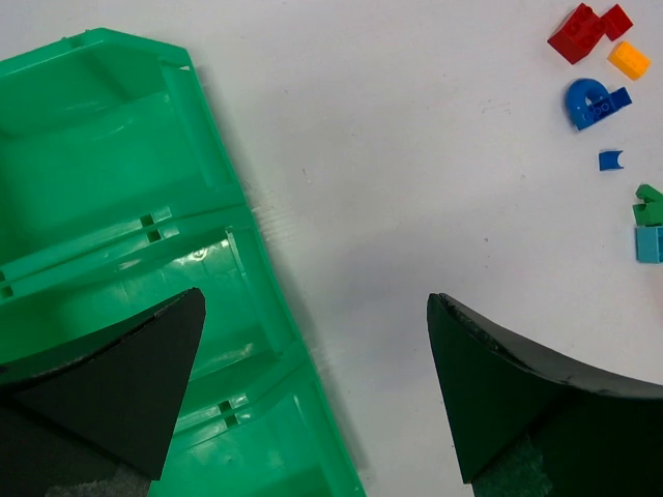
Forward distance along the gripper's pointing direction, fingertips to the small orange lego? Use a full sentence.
In the pointing direction, the distance still to close between the jaws and the small orange lego is 10.8 in.
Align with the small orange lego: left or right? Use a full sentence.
To center on the small orange lego, the arm must translate right.
